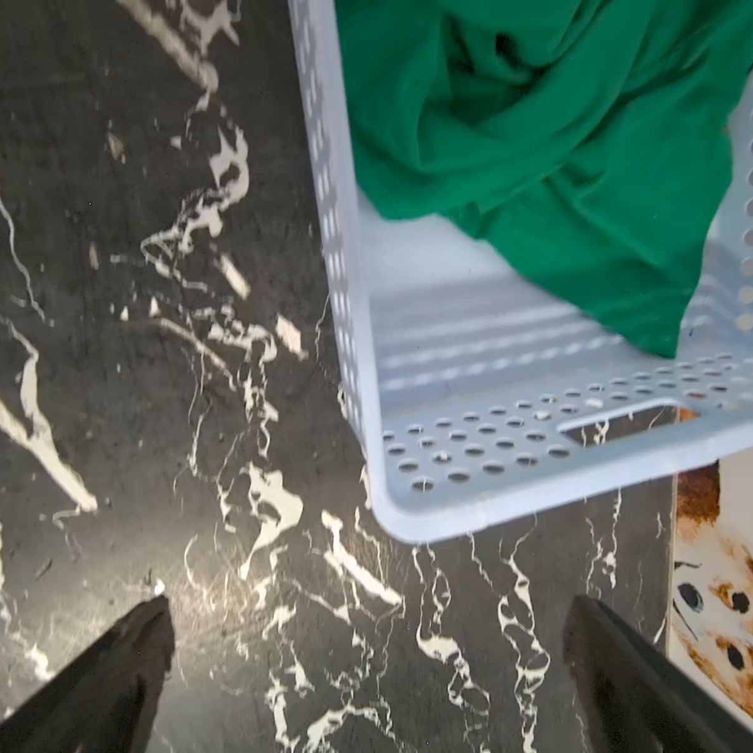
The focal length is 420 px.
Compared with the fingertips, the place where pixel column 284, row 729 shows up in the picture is lower.
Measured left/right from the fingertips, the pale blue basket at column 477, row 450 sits 4 centimeters to the right.
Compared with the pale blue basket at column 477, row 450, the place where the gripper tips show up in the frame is lower.
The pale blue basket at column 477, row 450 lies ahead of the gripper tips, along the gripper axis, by 9 centimeters.
